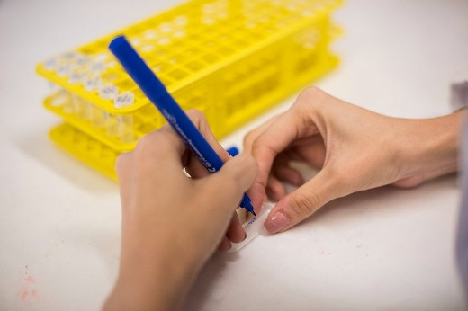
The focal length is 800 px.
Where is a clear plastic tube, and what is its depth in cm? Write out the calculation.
Pixel: (254, 226)
Edge pixels: (232, 252), (273, 203)
Size in pixels = √((273 - 232)² + (252 - 203)²) = 64 px
Real size ≈ 4.2 cm
Distance = focal length · real size / size in pixels = 800 · 4.2 / 64 = 52.5 cm
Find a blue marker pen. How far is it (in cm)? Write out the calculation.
Pixel: (168, 108)
Edge pixels: (112, 39), (255, 214)
Size in pixels = √((255 - 112)² + (214 - 39)²) = 226 px
Real size ≈ 12.6 cm
Distance = focal length · real size / size in pixels = 800 · 12.6 / 226 = 44.6 cm
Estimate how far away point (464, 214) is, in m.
0.429
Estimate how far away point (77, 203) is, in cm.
55.6
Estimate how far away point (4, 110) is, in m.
0.645
